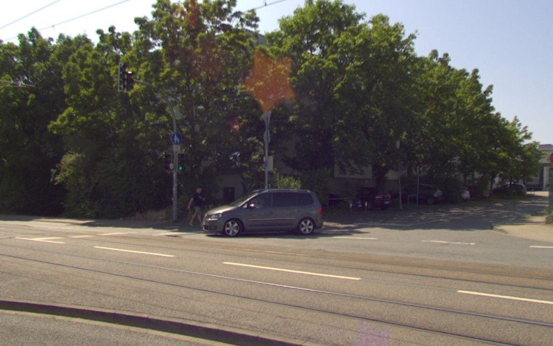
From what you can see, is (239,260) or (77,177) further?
(77,177)

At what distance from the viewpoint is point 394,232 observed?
19.4 m

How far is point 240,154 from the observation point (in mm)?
26169

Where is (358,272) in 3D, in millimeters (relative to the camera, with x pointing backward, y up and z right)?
(-8709, -1676, 1408)

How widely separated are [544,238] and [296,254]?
30.4 ft

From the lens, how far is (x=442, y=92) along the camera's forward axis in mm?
31187

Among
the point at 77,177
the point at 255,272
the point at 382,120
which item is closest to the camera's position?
the point at 255,272

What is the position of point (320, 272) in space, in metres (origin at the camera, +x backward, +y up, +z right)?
(-8.62, -1.65, 0.74)

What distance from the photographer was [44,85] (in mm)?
35198

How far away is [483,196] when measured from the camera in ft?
165

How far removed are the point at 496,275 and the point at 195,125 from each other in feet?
66.7

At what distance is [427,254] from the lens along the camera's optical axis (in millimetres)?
12899

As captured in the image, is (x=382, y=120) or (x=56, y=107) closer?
(x=382, y=120)

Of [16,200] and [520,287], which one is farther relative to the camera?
[16,200]

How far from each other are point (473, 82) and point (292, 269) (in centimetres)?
2992

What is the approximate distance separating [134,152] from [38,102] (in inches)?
661

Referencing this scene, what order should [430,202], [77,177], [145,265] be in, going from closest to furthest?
[145,265]
[77,177]
[430,202]

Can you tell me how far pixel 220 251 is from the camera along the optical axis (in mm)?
12199

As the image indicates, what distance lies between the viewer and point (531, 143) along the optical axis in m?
62.2

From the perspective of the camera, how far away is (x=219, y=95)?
27.3 meters

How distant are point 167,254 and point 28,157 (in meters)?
26.8

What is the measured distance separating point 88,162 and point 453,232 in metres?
20.3

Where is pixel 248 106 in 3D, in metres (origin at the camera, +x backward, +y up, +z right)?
(-23.72, 3.00, -1.35)
